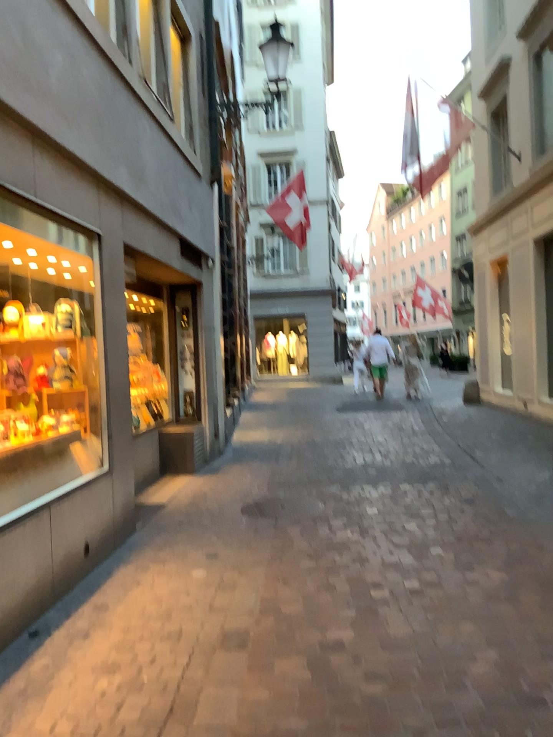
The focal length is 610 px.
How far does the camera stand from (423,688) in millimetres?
2396

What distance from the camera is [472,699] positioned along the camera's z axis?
230 cm

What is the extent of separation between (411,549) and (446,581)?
0.54 m

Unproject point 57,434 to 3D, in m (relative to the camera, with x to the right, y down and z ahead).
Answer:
(-1.33, 0.45, 3.75)

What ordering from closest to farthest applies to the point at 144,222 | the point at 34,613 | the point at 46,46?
the point at 34,613 < the point at 46,46 < the point at 144,222

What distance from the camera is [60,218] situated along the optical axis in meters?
3.80

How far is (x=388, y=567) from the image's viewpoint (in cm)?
366

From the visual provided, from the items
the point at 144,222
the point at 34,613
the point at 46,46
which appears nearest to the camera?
the point at 34,613

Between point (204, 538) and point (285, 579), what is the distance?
1011 millimetres

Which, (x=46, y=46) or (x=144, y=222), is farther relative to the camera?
(x=144, y=222)

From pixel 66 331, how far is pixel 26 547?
5.20 ft

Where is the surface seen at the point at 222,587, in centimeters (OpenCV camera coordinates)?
(-30, 129, 348)

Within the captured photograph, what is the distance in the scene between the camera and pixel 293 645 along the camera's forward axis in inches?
109

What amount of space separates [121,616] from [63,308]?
6.69ft

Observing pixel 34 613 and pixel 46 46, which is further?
pixel 46 46

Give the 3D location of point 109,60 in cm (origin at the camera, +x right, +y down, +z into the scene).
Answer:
(-117, -212, 432)

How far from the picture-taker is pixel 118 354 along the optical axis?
444cm

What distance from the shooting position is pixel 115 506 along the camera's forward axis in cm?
427

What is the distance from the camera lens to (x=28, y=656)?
2703mm

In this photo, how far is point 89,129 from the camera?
3883 mm

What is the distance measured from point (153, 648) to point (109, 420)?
1902mm

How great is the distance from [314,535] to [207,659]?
71.8 inches
